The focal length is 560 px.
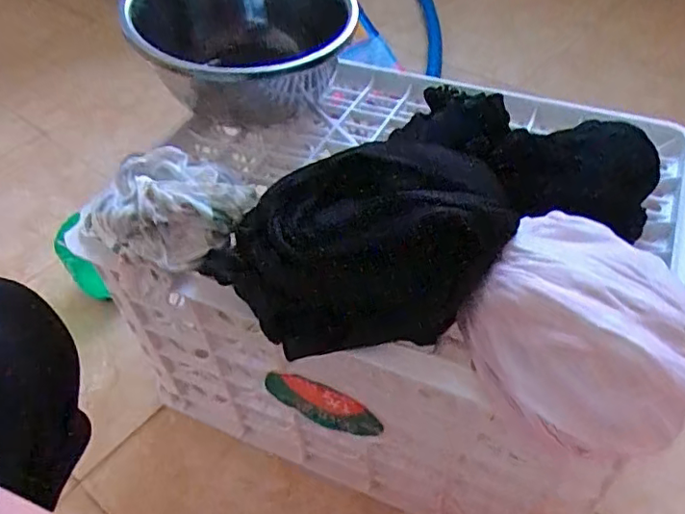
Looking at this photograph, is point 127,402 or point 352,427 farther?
point 127,402

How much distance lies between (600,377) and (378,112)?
35.5 cm

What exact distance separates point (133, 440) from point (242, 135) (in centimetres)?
34.8

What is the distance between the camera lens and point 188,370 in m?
0.58

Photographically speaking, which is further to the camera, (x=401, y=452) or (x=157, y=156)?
(x=401, y=452)

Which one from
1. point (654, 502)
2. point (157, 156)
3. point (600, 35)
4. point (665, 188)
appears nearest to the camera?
point (157, 156)

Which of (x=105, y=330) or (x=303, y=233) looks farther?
(x=105, y=330)

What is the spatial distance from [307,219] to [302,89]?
0.19 meters

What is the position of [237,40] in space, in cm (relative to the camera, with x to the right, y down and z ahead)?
(-11.9, -24.4, 64.5)

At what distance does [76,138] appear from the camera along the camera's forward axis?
938 millimetres

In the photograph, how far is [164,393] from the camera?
2.134ft

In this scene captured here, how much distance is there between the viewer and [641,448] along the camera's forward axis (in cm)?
29.9

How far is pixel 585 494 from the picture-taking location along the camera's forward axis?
0.41 m

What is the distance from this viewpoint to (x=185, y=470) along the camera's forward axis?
1.948 feet

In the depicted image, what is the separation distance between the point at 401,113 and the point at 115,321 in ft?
1.47

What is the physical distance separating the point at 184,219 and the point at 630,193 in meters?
0.34

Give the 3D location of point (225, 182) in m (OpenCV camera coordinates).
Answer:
(-0.089, -0.057, 0.437)

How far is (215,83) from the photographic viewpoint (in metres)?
0.48

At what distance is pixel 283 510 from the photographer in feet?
1.84

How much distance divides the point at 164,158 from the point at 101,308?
0.39m

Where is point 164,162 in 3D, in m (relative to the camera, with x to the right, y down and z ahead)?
(-0.128, -0.068, 0.415)

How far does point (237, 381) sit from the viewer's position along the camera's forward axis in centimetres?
53.4

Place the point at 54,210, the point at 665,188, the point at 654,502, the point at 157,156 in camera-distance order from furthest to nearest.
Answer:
the point at 54,210 → the point at 654,502 → the point at 665,188 → the point at 157,156
